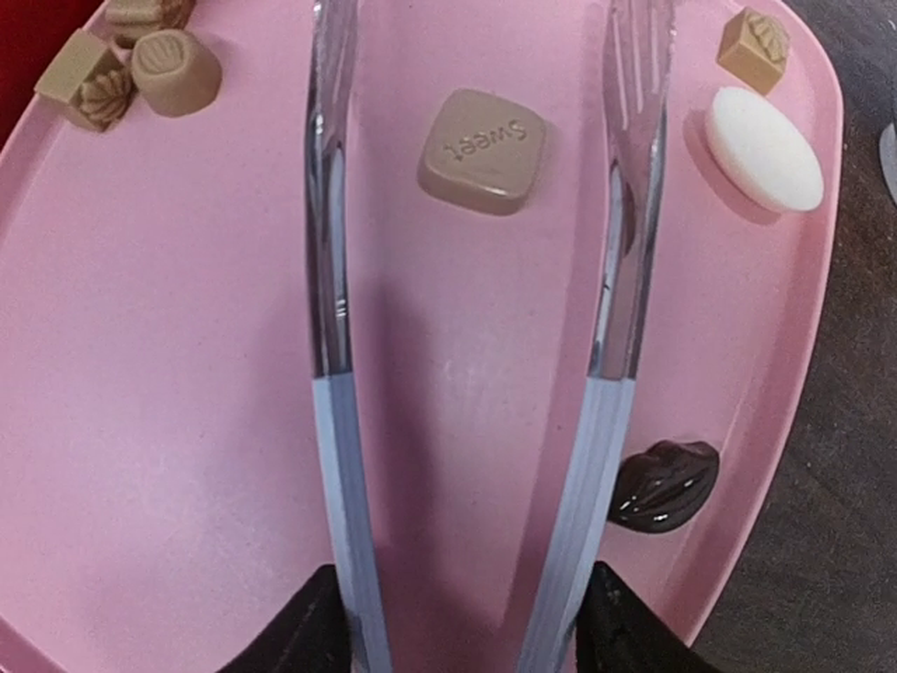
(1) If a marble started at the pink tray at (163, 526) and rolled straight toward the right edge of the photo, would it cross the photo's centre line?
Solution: yes
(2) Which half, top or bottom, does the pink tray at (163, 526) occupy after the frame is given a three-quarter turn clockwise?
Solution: bottom
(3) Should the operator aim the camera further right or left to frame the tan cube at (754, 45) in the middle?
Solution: right
